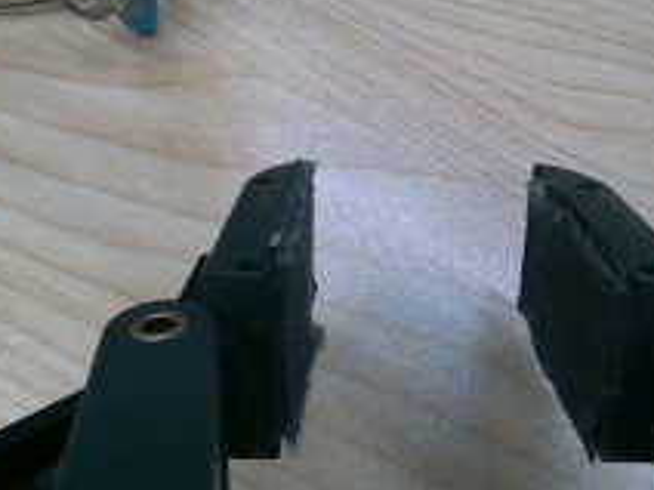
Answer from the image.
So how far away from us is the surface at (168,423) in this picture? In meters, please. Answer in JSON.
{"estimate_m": 0.059}
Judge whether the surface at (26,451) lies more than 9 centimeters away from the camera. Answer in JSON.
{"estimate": false}
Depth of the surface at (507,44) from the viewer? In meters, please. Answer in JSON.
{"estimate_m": 0.144}
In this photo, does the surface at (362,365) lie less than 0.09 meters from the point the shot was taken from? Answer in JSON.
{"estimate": false}
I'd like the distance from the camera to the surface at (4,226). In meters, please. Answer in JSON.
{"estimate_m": 0.135}
